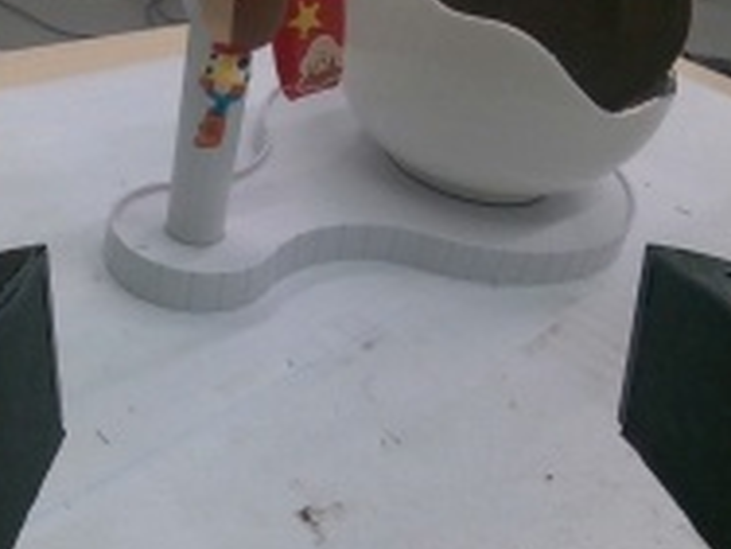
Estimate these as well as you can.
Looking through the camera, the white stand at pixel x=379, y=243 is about 31.5 cm away.
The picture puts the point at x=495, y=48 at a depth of 28.8 cm.
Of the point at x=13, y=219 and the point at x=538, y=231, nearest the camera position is the point at x=13, y=219.
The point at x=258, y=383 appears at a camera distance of 24.7 cm.
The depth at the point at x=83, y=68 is 40.8 cm.
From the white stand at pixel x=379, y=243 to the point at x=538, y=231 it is 6.7 cm.
